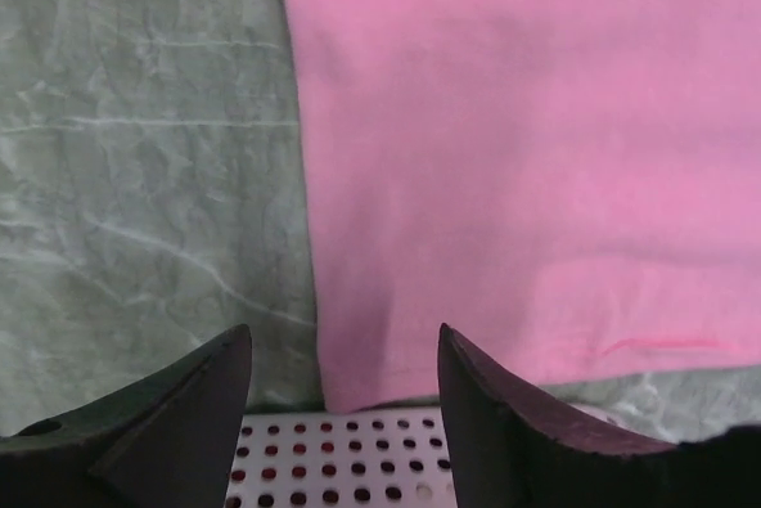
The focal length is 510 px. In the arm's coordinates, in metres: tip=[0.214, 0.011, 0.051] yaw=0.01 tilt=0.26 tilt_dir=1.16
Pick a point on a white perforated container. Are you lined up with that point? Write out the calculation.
White perforated container: at (340, 498)
Spot straight below the gripper: (333, 255)
Error right in the picture ≈ -0.003 m
Error up in the picture ≈ -0.070 m
Picture right, in the arm's axes = (cos(yaw), sin(yaw)) = (cos(0.01), sin(0.01)) = (1.000, 0.010)
Picture up, in the arm's axes = (-sin(yaw), cos(yaw)) = (-0.010, 1.000)
Move = error right * picture right + error up * picture up = -0.003 * (1.000, 0.010) + (-0.070) * (-0.010, 1.000) = (-0.002, -0.070) m
Goal = tip + move = (0.214, 0.011) + (-0.002, -0.070) = (0.212, -0.059) m
Length of the move = sqrt((-0.002)^2 + (-0.070)^2) = 0.070 m
Lined up (within 0.02 m)? 0.070 >= 0.02, so no
